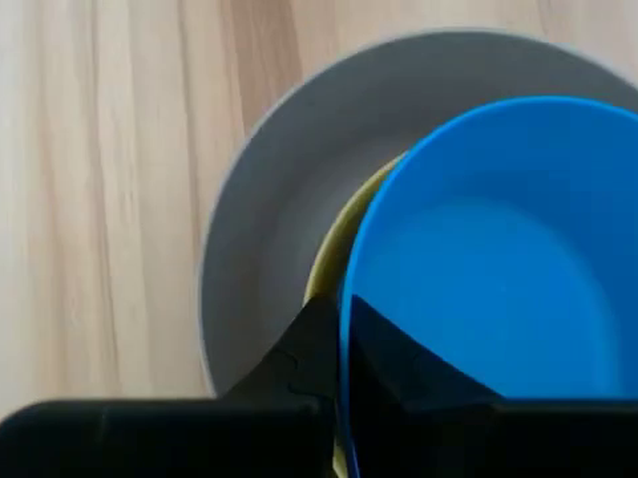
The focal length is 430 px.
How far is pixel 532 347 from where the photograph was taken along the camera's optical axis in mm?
131

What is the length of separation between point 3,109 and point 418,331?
0.17 meters

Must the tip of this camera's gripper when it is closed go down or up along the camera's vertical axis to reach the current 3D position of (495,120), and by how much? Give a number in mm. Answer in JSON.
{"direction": "up", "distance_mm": 50}

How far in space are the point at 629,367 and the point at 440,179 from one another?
3.12 inches

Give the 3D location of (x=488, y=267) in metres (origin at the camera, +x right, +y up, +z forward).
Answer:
(0.052, -0.009, 0.134)

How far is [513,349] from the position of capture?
0.428 feet

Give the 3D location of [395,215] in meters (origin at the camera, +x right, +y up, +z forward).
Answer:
(0.021, 0.007, 0.123)

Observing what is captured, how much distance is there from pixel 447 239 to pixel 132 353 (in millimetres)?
117

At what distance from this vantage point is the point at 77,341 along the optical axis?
0.497 ft

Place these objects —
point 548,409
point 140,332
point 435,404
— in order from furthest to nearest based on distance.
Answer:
point 140,332, point 435,404, point 548,409

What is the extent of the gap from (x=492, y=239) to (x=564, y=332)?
0.116 feet

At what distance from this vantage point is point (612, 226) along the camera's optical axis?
12.9cm

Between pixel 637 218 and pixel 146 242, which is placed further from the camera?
pixel 146 242

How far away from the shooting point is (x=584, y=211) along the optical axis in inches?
5.14

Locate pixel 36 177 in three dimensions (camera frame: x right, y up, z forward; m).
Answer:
(-0.109, 0.024, 0.159)

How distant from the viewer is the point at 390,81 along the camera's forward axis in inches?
6.40

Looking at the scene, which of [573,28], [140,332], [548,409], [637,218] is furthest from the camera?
[573,28]

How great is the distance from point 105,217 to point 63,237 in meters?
0.02

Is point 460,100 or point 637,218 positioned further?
point 460,100

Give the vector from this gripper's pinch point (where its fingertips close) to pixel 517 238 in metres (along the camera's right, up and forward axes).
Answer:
(0.057, 0.020, 0.027)

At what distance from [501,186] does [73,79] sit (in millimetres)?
164

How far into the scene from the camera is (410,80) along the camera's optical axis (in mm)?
164

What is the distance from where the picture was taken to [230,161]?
0.17 m

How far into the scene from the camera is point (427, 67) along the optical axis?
162 millimetres

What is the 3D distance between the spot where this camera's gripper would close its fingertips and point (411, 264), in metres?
0.03

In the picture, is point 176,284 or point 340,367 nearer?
point 340,367

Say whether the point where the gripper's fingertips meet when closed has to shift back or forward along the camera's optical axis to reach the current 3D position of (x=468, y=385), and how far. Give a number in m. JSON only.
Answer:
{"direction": "back", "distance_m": 0.046}
